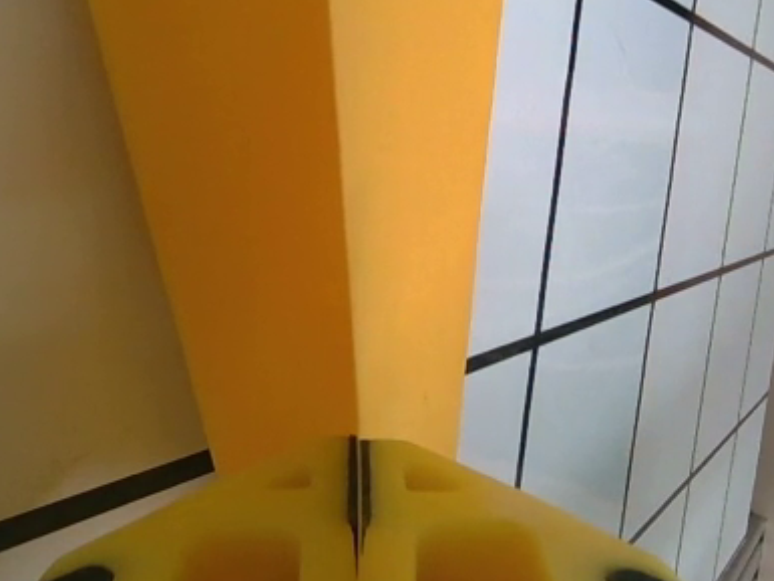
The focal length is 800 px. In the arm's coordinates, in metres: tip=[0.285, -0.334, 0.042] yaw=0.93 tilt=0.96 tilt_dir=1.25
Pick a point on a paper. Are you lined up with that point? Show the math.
Paper: pixel (294, 105)
Going straight down, the gripper lands at: (199, 413)
Error right in the picture ≈ 0.008 m
Error up in the picture ≈ 0.042 m
Picture right, in the arm's axes = (cos(yaw), sin(yaw)) = (cos(0.93), sin(0.93)) = (0.598, 0.802)
Picture up, in the arm's axes = (-sin(yaw), cos(yaw)) = (-0.802, 0.598)
Move = error right * picture right + error up * picture up = 0.008 * (0.598, 0.802) + 0.042 * (-0.802, 0.598) = (-0.029, 0.032) m
New position = tip + move = (0.285, -0.334) + (-0.029, 0.032) = (0.256, -0.302) m
Distance to move = sqrt((-0.029)^2 + 0.032^2) = 0.043 m
Lined up (within 0.02 m)? 0.043 >= 0.02, so no
